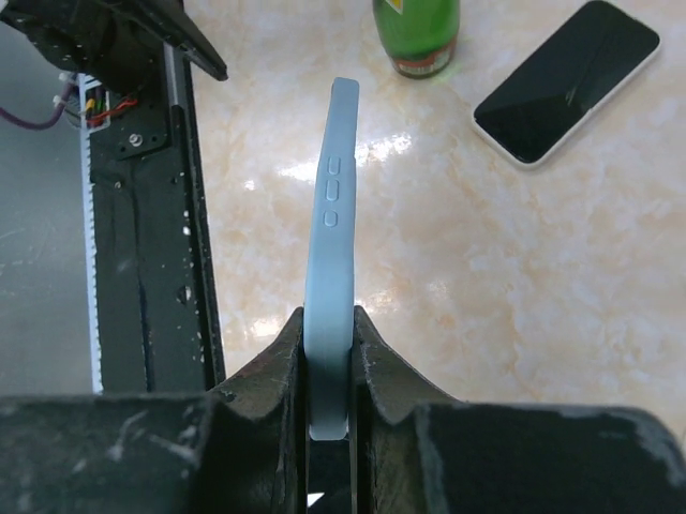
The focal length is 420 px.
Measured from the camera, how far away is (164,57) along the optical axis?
0.468m

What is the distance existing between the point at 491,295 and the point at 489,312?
14 millimetres

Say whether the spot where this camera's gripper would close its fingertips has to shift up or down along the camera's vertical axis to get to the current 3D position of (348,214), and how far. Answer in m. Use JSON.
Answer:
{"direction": "up", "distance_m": 0.034}

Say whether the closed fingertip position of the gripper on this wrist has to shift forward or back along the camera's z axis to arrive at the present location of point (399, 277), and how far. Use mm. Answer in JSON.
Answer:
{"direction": "forward", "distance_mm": 218}

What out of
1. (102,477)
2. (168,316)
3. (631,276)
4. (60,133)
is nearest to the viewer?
(102,477)

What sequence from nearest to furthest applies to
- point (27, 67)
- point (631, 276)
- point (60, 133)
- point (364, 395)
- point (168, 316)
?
point (364, 395), point (631, 276), point (168, 316), point (60, 133), point (27, 67)

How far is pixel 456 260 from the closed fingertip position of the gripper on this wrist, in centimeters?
23.1

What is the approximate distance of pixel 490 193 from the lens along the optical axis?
0.358 m

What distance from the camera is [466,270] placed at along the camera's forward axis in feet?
1.159

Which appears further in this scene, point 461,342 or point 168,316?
point 168,316

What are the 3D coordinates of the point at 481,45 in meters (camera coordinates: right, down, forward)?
(0.127, -0.197, 0.381)

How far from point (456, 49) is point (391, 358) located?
1.227 feet

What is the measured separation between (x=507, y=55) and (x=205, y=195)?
31.9cm

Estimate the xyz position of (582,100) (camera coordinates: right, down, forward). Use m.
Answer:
(0.195, -0.131, 0.338)

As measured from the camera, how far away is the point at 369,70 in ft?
1.333

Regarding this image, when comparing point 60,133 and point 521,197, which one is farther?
point 60,133

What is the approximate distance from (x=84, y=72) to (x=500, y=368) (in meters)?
0.471

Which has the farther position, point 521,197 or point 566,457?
point 521,197

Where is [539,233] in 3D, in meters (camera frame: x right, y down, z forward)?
(0.162, -0.022, 0.343)

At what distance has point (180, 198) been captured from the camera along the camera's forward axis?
43.6cm

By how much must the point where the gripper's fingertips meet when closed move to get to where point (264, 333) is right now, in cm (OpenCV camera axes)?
(-6.9, 4.8, 24.2)

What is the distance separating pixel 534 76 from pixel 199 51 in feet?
0.975

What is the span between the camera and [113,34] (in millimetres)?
404

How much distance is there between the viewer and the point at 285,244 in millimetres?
400

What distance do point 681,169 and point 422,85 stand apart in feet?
0.724

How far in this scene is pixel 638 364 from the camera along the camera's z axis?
31.0cm

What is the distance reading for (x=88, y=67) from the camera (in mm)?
407
